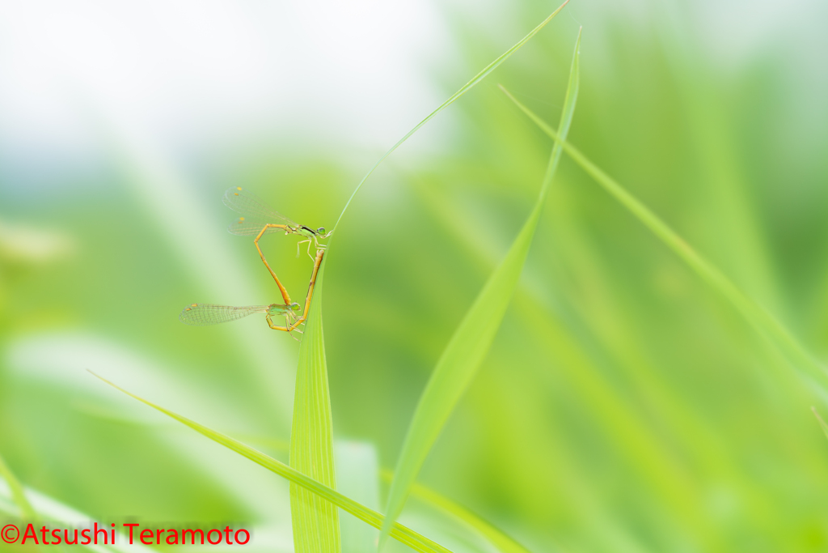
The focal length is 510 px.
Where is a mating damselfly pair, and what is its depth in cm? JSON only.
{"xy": [257, 228], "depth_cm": 9.6}
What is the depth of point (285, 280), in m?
0.121
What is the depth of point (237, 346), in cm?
12.5
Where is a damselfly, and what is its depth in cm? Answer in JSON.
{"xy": [239, 312], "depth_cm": 9.9}
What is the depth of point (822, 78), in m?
0.125
